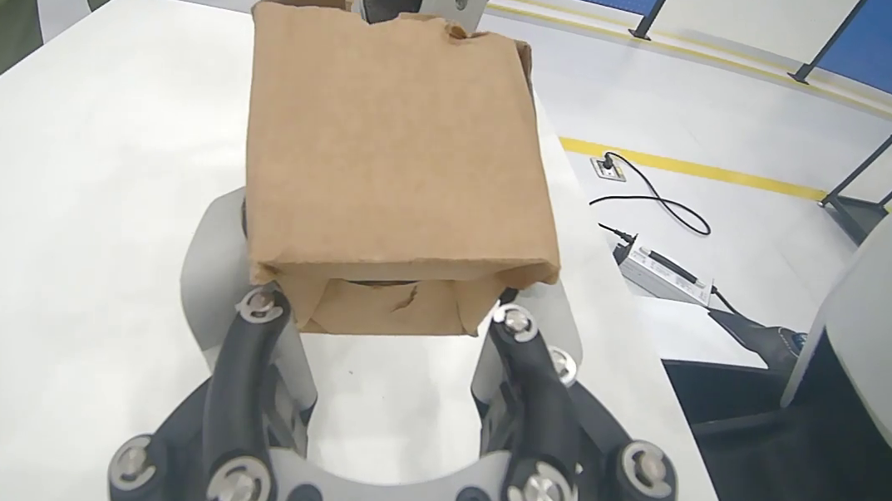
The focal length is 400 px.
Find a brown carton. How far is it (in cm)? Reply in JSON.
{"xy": [397, 186], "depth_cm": 9.1}
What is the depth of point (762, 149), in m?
1.970
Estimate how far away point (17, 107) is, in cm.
33.4
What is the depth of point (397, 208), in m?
0.089
